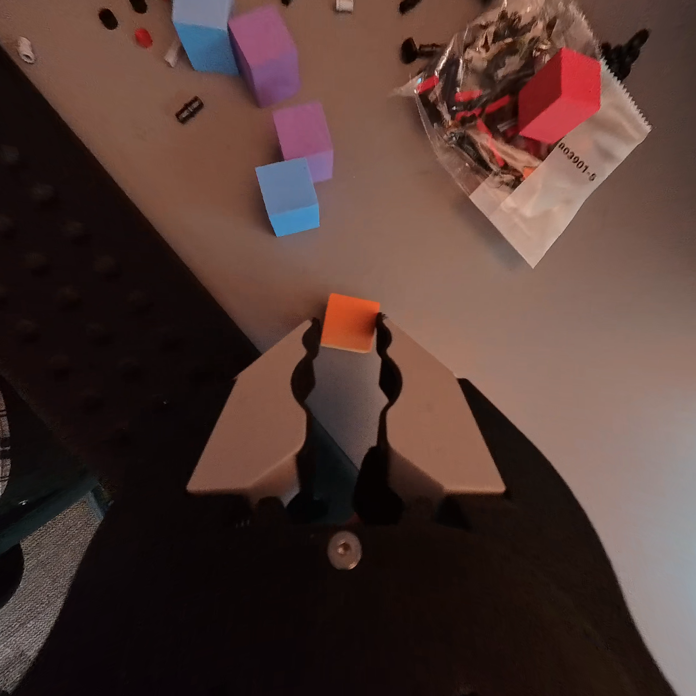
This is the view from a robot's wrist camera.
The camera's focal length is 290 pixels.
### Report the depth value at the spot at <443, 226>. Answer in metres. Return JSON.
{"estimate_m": 0.174}

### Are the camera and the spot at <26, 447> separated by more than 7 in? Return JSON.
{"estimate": true}

